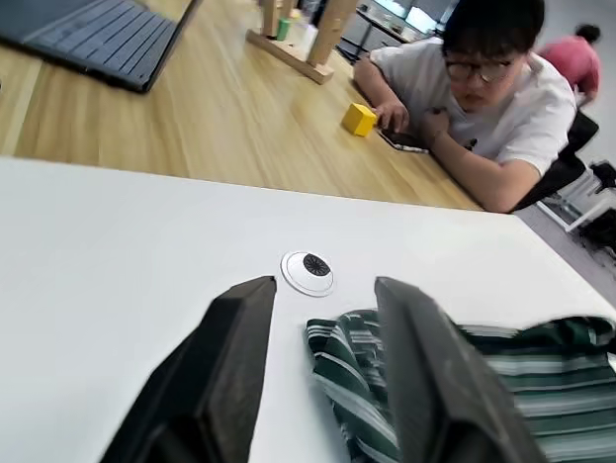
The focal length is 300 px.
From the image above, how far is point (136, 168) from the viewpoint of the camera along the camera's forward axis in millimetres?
313

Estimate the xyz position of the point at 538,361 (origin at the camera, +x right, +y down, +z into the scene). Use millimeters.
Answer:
(231, 131, 287)

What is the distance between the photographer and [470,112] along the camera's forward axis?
756mm

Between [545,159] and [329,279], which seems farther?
[545,159]

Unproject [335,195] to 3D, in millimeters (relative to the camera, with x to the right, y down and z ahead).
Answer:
(42, -53, 450)

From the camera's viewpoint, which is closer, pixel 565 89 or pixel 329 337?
pixel 329 337

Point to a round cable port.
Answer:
(307, 272)

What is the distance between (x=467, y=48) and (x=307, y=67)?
1.180 ft

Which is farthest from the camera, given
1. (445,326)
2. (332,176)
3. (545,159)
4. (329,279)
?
(545,159)

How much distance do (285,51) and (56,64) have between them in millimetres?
537

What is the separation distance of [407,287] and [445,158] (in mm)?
777

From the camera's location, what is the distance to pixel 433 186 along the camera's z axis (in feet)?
2.24

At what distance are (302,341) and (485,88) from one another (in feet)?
2.37

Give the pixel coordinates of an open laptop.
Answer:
(92, 30)

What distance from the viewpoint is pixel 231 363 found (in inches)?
2.41

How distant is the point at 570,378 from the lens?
0.28 meters

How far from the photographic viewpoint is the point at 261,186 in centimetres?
38.2

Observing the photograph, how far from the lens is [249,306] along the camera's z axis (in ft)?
0.24

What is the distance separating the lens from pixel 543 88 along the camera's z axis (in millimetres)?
704
